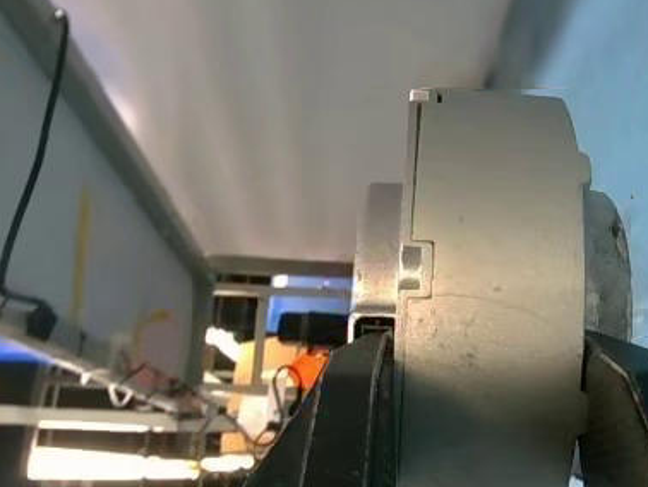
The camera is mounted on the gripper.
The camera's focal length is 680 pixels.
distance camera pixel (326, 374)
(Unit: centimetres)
Around 8.1 centimetres.
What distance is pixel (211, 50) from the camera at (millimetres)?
Around 719 millimetres.
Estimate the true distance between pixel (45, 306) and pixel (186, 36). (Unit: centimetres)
Around 29.3 centimetres.
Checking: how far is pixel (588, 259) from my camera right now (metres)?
Around 0.096 metres.
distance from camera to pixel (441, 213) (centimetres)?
Around 9.3 centimetres.
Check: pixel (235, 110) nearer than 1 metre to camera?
Yes.
